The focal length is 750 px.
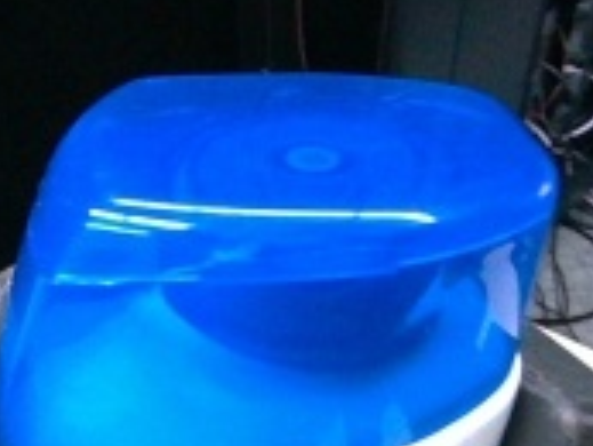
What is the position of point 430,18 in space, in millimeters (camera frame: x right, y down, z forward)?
(207, -331, 1317)

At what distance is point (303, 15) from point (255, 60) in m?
0.13

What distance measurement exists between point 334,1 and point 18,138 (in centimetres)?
66.2

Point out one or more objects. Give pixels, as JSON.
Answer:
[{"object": "blue cap", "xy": [275, 279]}]

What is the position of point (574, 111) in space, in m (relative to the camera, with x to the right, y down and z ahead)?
(0.520, -0.211, 1.604)

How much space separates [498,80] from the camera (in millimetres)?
1309

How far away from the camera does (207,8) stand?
1.19 m

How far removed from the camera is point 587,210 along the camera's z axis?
172.1 cm

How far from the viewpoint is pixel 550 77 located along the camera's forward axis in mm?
1571

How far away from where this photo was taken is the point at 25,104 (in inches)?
36.30

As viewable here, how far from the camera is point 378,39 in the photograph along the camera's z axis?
55.51 inches

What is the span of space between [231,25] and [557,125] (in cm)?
68.6

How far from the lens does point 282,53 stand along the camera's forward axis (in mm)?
1355

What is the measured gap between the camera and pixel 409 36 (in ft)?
4.44
